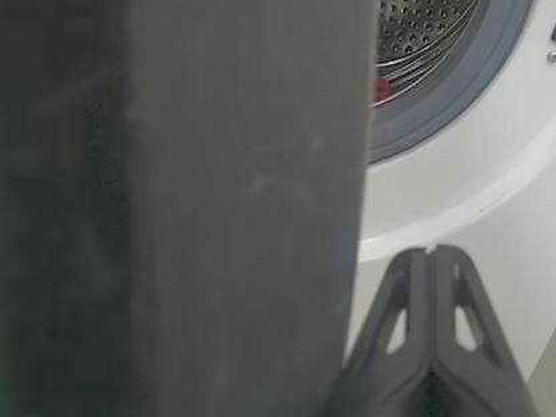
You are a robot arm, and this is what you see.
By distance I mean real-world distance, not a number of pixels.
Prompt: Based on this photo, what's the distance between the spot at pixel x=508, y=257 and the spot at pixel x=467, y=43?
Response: 18.1 centimeters

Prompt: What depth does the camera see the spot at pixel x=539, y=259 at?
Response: 51.4 centimeters

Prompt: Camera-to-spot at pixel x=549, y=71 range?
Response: 44.0 centimeters

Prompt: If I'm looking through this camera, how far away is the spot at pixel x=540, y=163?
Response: 46.5 centimeters

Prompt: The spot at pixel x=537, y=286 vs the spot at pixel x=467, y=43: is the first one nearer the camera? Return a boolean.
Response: False

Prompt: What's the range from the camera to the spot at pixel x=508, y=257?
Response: 51.4 centimeters

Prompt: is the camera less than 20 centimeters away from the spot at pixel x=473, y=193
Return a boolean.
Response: False

